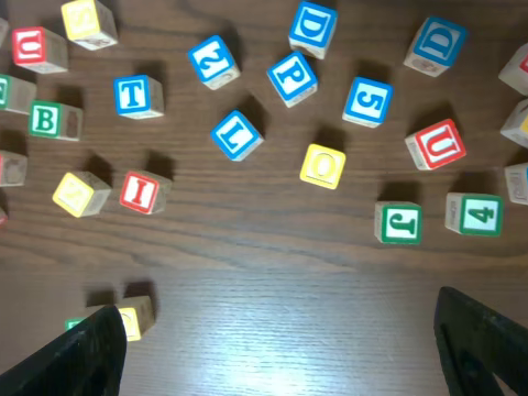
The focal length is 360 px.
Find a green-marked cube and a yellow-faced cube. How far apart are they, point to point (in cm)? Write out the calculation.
Green-marked cube: pixel (397, 215), depth ≈ 27.7 cm
Yellow-faced cube: pixel (323, 163), depth ≈ 28.1 cm
Offset across the image ≈ 7.0 cm
Depth offset = 28.1 - 27.7 = 0.4 cm
Total distance = √(offset across the image² + depth offset²) = √(7.0² + 0.4²) = 7.0 cm
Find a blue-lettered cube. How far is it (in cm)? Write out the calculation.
Position in the image: (135, 88)
Edge pixels: (114, 99), (161, 94)
Span in the image = √((161 - 114)² + (99 - 94)²) = 47 px
Actual span ≈ 3.9 cm
Depth = focal length × actual span / span in the image = 360 × 3.9 / 47 = 29.9 cm
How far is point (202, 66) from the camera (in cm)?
28.8
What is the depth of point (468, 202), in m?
0.270
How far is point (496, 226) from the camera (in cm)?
26.8
